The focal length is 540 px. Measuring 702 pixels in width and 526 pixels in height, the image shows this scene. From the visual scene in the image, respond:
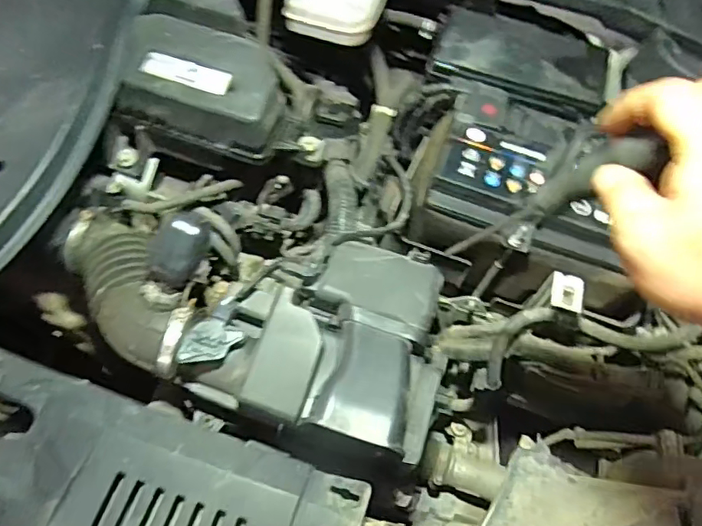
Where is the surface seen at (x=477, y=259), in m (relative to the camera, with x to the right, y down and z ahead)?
(0.144, -0.004, 0.629)

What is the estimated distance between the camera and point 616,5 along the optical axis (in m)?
0.664

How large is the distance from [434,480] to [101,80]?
64.2cm

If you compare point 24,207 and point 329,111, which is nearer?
point 24,207

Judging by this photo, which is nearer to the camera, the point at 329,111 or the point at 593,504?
the point at 593,504

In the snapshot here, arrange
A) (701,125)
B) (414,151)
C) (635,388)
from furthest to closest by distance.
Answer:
(414,151)
(635,388)
(701,125)

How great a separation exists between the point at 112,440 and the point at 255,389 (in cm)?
13.3

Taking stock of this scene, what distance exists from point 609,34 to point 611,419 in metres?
0.503

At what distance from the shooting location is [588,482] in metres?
0.463

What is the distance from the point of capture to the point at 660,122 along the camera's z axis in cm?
28.0

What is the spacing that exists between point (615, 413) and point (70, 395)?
65.8 centimetres

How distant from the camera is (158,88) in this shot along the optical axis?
589 mm

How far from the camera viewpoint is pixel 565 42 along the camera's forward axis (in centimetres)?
72.3

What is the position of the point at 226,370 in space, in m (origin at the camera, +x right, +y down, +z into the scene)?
(-0.119, 0.102, 0.501)

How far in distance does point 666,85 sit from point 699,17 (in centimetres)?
47.9

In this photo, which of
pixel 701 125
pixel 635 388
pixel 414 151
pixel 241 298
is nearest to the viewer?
pixel 701 125

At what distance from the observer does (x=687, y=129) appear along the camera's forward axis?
0.268 meters

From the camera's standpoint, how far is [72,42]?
566 millimetres

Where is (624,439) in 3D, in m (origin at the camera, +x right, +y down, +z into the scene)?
(0.279, 0.181, 0.564)

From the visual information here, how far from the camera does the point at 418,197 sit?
607 millimetres

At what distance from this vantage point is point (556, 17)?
0.733 m

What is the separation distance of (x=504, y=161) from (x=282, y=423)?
0.356 m

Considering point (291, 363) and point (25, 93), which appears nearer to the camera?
point (291, 363)
